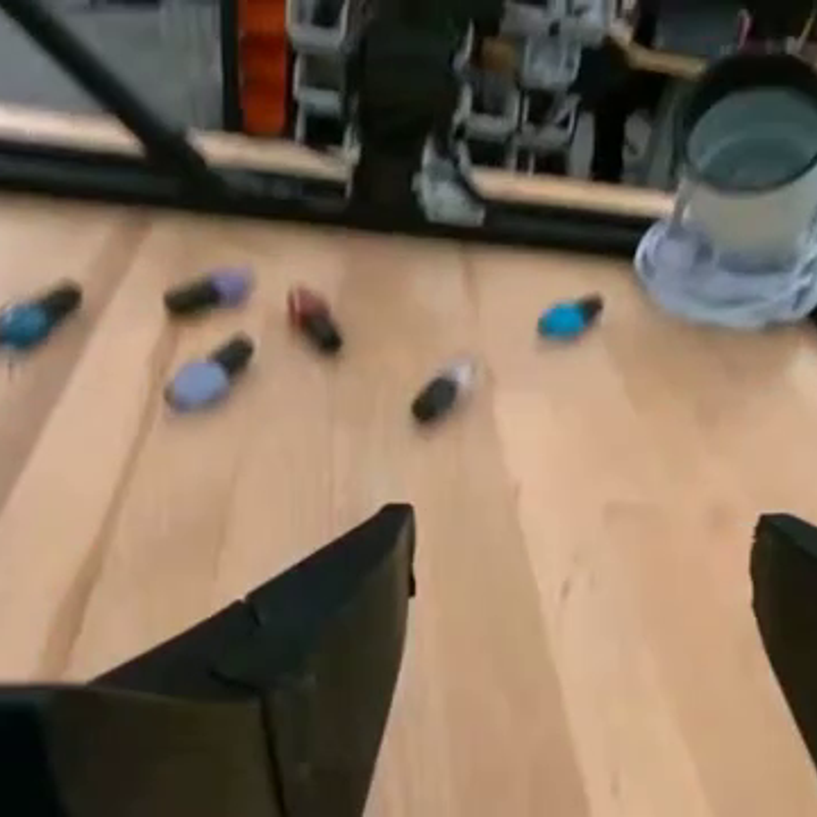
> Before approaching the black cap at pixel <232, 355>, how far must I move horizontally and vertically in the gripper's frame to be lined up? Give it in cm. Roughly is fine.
Left 17 centimetres; down 6 centimetres
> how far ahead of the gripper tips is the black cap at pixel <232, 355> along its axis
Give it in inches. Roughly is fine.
Approx. 12 inches
